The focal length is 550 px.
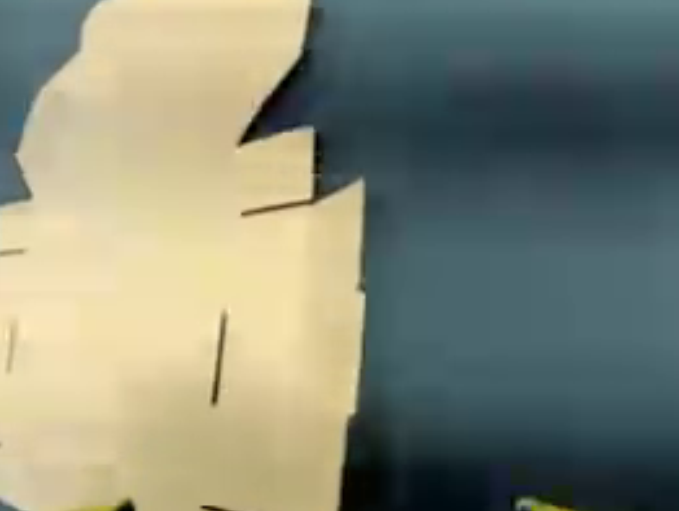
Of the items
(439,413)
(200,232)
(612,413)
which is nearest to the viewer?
(612,413)

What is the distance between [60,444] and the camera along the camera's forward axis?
281 mm

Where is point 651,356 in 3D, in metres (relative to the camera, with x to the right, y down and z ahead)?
(0.116, 0.035, 0.174)

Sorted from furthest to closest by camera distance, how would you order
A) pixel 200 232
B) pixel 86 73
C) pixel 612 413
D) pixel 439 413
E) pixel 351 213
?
1. pixel 86 73
2. pixel 200 232
3. pixel 351 213
4. pixel 439 413
5. pixel 612 413

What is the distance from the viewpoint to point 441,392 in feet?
0.670

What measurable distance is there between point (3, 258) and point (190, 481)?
0.825ft

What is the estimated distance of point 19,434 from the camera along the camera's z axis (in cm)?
30.2

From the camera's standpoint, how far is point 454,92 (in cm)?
24.2

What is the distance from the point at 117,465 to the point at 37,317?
128 millimetres

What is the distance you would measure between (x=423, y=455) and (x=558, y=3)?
0.718ft

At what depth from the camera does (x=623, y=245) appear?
0.626 ft

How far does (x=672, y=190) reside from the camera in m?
0.187

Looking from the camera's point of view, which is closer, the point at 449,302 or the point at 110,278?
the point at 449,302

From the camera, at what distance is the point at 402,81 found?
256 mm

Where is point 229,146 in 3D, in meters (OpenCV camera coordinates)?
(-0.059, -0.059, 0.286)

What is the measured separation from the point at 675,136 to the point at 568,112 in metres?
0.048

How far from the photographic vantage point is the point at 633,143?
0.200 metres

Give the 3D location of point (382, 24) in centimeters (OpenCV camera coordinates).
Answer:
(2.3, -12.4, 27.2)

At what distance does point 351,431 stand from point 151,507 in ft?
0.381

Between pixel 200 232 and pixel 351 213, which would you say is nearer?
pixel 351 213

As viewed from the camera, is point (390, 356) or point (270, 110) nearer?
point (390, 356)

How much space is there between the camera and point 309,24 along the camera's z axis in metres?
0.294

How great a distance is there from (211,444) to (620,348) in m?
0.183
